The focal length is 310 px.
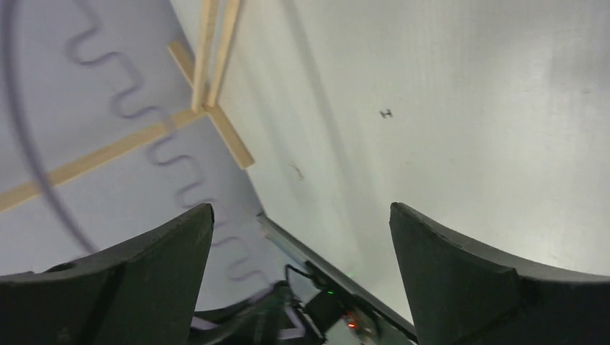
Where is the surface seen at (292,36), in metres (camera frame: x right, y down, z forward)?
(-0.010, -0.130, 0.292)

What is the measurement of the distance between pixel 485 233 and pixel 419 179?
0.062 metres

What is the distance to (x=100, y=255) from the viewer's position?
0.279ft

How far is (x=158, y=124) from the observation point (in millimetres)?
549

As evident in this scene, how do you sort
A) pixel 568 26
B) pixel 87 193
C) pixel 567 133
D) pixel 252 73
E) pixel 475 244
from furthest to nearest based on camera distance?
pixel 87 193
pixel 252 73
pixel 567 133
pixel 568 26
pixel 475 244

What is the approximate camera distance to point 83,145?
55.4 centimetres

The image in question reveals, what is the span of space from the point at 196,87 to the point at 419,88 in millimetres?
358

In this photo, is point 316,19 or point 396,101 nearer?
point 396,101

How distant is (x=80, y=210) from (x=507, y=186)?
2.198ft

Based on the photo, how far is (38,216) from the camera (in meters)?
0.543

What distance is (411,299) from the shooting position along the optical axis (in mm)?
121

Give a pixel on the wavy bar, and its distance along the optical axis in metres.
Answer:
(148, 110), 0.599 metres

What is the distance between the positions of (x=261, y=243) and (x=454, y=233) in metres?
0.778

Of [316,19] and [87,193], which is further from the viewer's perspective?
[87,193]

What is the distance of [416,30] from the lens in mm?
190

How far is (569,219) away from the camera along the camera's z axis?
17.6cm

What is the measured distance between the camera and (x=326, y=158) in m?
0.362

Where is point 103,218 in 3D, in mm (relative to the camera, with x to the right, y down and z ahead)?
(-391, 87, 603)
